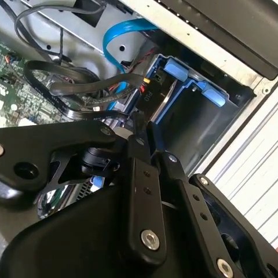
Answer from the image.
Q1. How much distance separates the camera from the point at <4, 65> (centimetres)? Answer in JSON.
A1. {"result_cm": 28.7}

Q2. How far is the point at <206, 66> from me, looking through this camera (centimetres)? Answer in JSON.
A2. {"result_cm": 15.0}

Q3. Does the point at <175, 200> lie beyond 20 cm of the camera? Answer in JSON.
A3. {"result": false}

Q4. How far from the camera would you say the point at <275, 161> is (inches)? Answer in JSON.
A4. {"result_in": 13.6}

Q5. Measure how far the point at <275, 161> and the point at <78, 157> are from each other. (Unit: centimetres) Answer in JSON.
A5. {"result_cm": 33.7}

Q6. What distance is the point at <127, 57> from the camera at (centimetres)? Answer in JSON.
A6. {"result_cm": 20.6}

